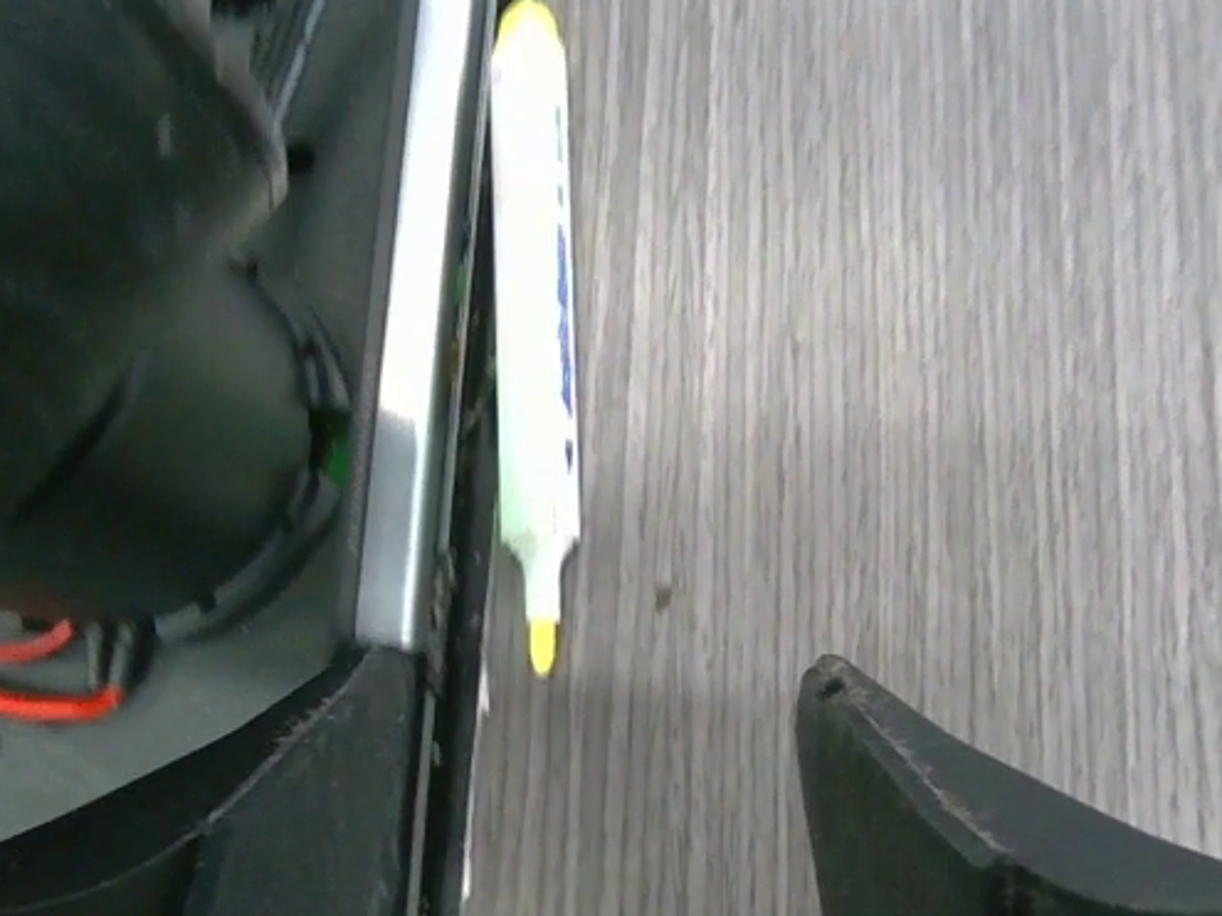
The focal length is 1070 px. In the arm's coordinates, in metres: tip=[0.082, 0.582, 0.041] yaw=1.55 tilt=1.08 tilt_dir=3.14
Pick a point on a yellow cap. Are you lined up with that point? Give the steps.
Yellow cap: pixel (541, 628)
Going straight down, the gripper lands at: (597, 691)
Gap right in the image ~ -0.009 m
Gap up in the image ~ 0.010 m
Image right, in the arm's axes = (cos(yaw), sin(yaw)) = (cos(1.55), sin(1.55)) = (0.021, 1.000)
Image up, in the arm's axes = (-sin(yaw), cos(yaw)) = (-1.000, 0.021)
Move = gap right * image right + gap up * image up = -0.009 * (0.021, 1.000) + 0.010 * (-1.000, 0.021) = (-0.010, -0.009) m
Goal = tip + move = (0.082, 0.582) + (-0.010, -0.009) = (0.072, 0.573) m
Distance to move = sqrt((-0.010)**2 + (-0.009)**2) = 0.013 m
Lined up (within 0.02 m)? 0.013 < 0.02, so yes
